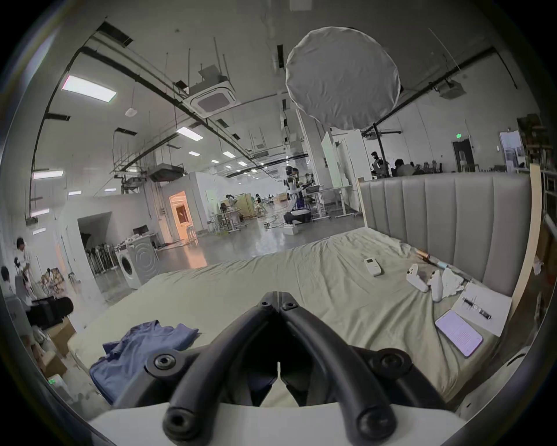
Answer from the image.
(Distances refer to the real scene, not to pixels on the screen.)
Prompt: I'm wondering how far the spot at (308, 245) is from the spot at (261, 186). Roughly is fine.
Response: 6.6 meters

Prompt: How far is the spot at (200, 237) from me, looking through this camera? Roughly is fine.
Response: 6.5 meters

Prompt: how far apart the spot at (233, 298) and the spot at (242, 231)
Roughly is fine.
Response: 4.8 meters

